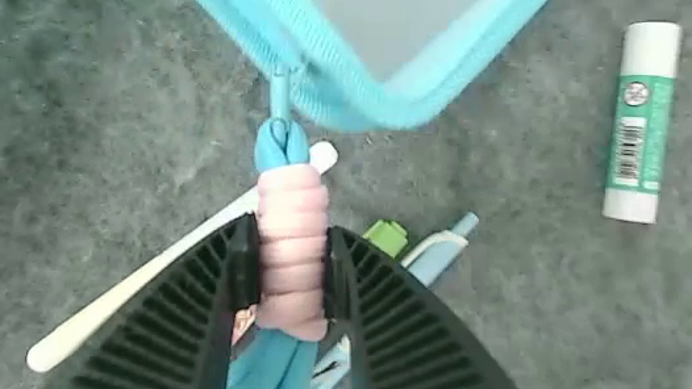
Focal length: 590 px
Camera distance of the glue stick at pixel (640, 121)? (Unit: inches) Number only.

9.5

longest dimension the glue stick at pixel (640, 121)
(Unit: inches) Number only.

3.2

